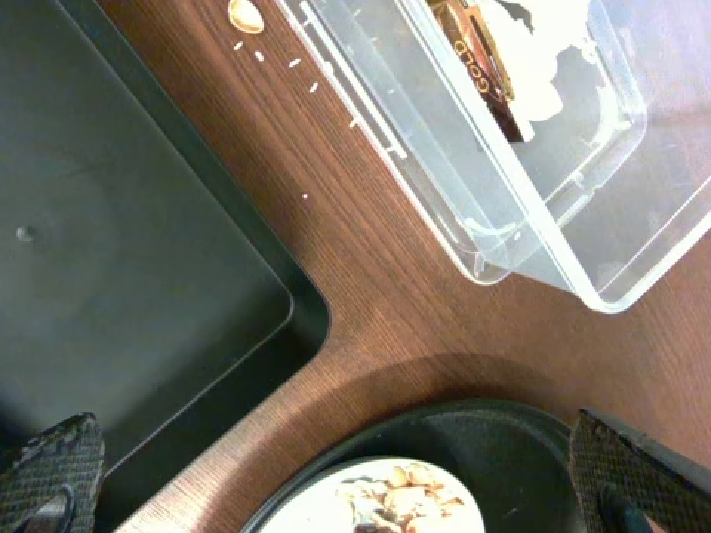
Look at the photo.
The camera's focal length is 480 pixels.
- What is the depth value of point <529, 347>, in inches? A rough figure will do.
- Roughly 14 in.
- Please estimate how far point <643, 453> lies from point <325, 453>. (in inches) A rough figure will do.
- Around 10 in.
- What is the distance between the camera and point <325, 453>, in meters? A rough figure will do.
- It's about 0.30 m away.
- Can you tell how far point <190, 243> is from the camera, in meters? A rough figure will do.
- That's 0.26 m.
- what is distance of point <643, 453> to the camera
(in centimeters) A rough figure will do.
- It's about 7 cm away.
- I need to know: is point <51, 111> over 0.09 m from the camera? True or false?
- True
